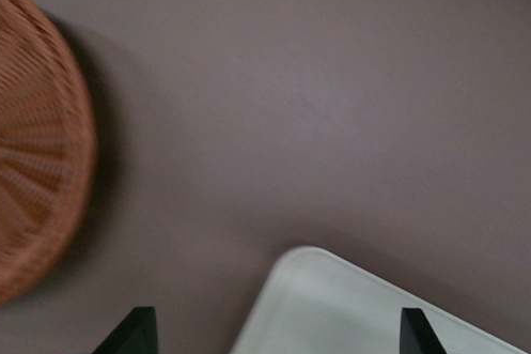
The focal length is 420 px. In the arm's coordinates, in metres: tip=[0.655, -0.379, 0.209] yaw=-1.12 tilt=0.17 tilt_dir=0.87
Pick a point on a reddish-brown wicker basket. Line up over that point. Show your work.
Reddish-brown wicker basket: pixel (30, 122)
Going straight down, the gripper lands at: (314, 237)
Error right in the picture ≈ -0.253 m
Error up in the picture ≈ 0.104 m
Picture right, in the arm's axes = (cos(yaw), sin(yaw)) = (cos(-1.12), sin(-1.12)) = (0.436, -0.900)
Picture up, in the arm's axes = (-sin(yaw), cos(yaw)) = (0.900, 0.436)
Move = error right * picture right + error up * picture up = -0.253 * (0.436, -0.900) + 0.104 * (0.900, 0.436) = (-0.017, 0.273) m
Goal = tip + move = (0.655, -0.379) + (-0.017, 0.273) = (0.638, -0.106) m
Length of the move = sqrt((-0.017)^2 + 0.273^2) = 0.274 m
Lined up before moving (within 0.02 m)? 0.274 >= 0.02, so no
